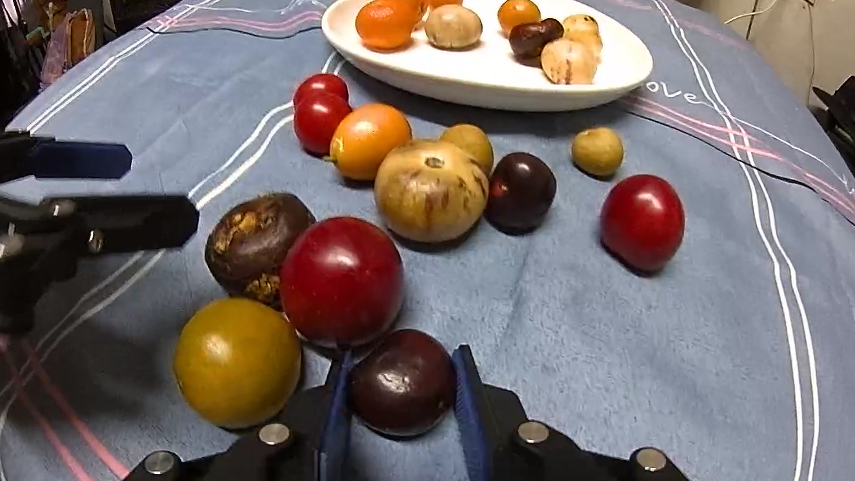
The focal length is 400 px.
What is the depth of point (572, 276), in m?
0.15
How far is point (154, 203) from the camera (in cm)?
10.1
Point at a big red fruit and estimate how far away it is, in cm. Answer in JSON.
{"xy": [341, 281], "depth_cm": 10.9}
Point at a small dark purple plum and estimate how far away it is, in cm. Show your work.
Position in the image: (402, 383)
Edges: (363, 423), (446, 350)
Size in the image = sqrt((446 - 363)**2 + (423 - 350)**2) = 111 px
Actual size ~ 3.1 cm
Depth = focal length * actual size / size in the image = 400 * 3.1 / 111 = 11.2 cm
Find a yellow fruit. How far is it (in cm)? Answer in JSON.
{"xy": [237, 361], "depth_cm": 9.5}
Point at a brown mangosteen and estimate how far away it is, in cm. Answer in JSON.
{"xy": [256, 247], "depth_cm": 13.2}
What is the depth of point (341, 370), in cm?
10.7
